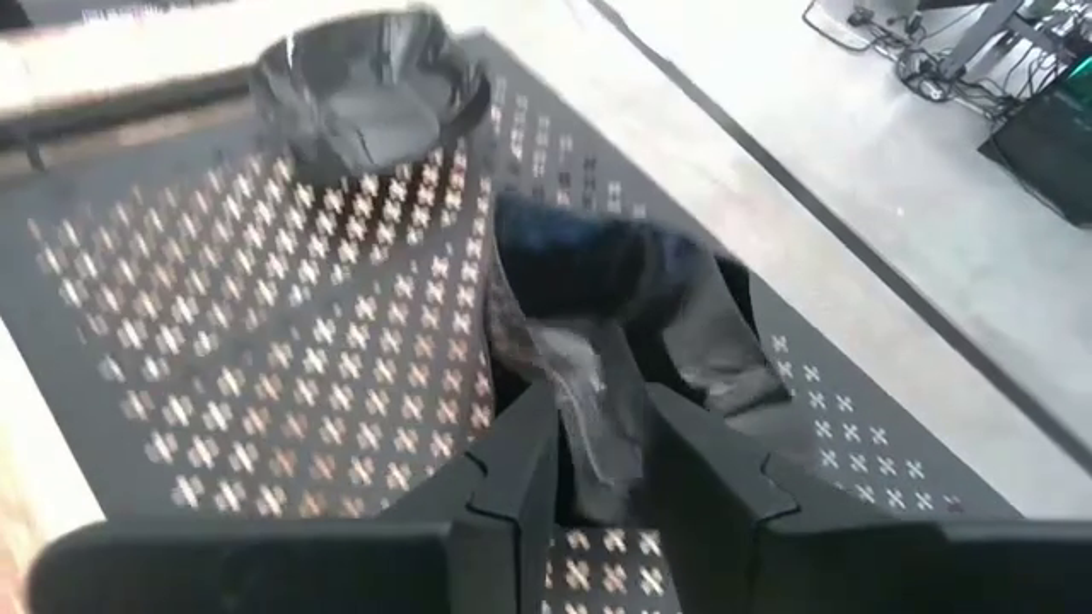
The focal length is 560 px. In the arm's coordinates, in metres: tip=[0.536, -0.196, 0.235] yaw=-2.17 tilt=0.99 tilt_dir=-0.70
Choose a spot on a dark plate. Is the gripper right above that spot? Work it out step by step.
Dark plate: pixel (589, 323)
Spot straight below the gripper: (542, 515)
Error right in the image ≈ 0.014 m
Error up in the image ≈ 0.061 m
Image right, in the arm's axes = (cos(yaw), sin(yaw)) = (cos(-2.17), sin(-2.17)) = (-0.564, -0.826)
Image up, in the arm's axes = (-sin(yaw), cos(yaw)) = (0.826, -0.564)
Move = error right · image right + error up · image up = 0.014 · (-0.564, -0.826) + 0.061 · (0.826, -0.564) = (0.042, -0.046) m
Target = tip + move = (0.536, -0.196) + (0.042, -0.046) = (0.578, -0.242) m
Length of the move = √(0.042² + (-0.046)²) = 0.062 m
Lined up (within 0.02 m)? 0.062 ≥ 0.02, so no
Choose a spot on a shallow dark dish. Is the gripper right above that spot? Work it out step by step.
Shallow dark dish: pixel (369, 89)
Spot straight below the gripper: (542, 515)
Error right in the image ≈ -0.077 m
Error up in the image ≈ 0.158 m
Image right, in the arm's axes = (cos(yaw), sin(yaw)) = (cos(-2.17), sin(-2.17)) = (-0.564, -0.826)
Image up, in the arm's axes = (-sin(yaw), cos(yaw)) = (0.826, -0.564)
Move = error right · image right + error up · image up = -0.077 · (-0.564, -0.826) + 0.158 · (0.826, -0.564) = (0.174, -0.026) m
Target = tip + move = (0.536, -0.196) + (0.174, -0.026) = (0.710, -0.222) m
Length of the move = √(0.174² + (-0.026)²) = 0.176 m
Lined up (within 0.02 m)? 0.176 ≥ 0.02, so no
